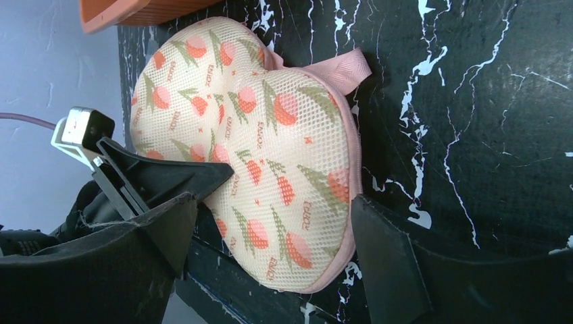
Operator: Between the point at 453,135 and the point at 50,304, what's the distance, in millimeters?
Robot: Approximately 190 millimeters.
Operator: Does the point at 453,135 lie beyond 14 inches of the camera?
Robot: nope
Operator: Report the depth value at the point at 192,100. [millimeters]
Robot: I'd estimate 299 millimeters.
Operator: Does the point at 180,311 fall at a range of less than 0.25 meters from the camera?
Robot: nope
